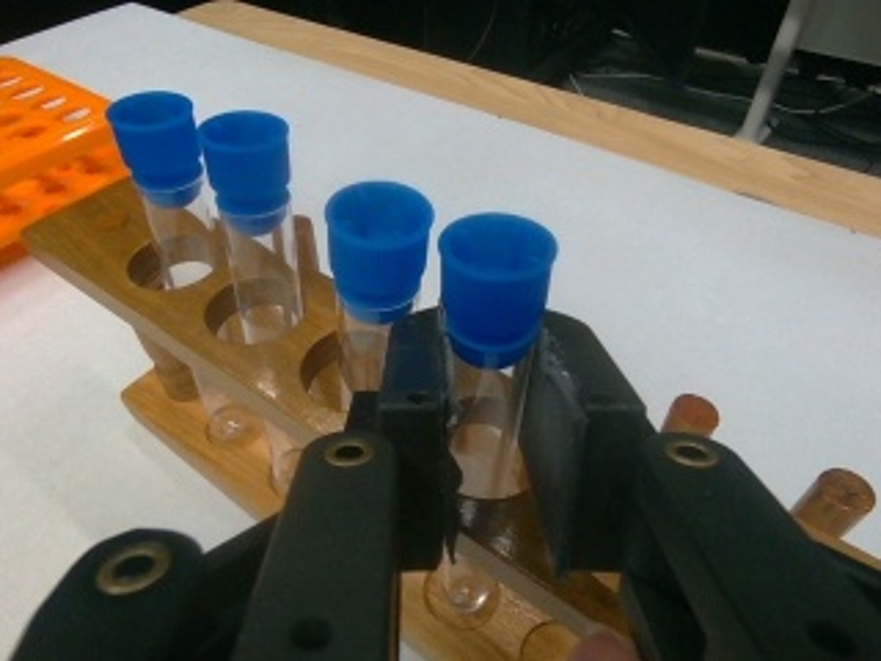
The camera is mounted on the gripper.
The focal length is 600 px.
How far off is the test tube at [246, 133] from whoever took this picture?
11 cm

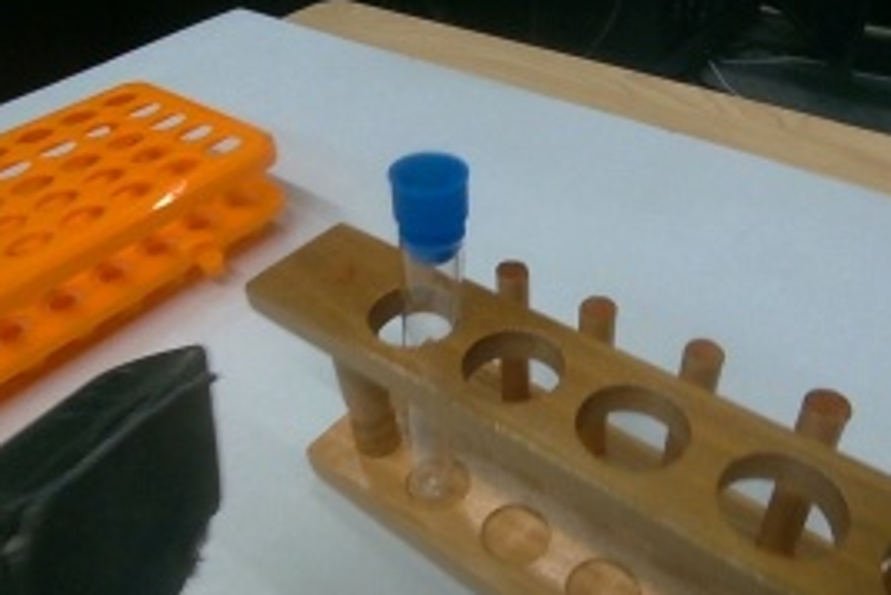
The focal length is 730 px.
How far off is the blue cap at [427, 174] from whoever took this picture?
15 cm

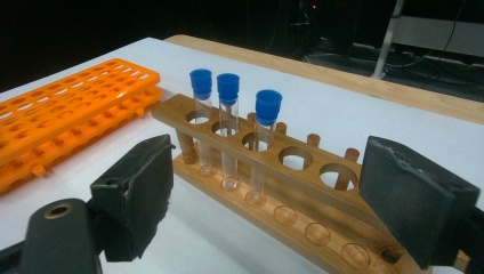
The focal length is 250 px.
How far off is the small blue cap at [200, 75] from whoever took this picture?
18 cm

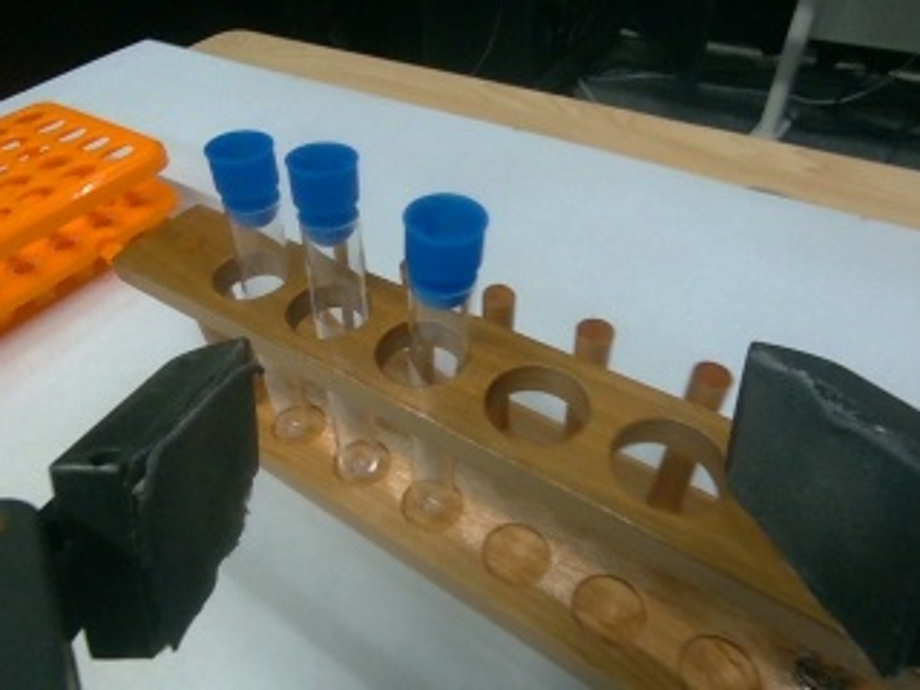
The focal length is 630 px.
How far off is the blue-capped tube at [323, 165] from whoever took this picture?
14 cm

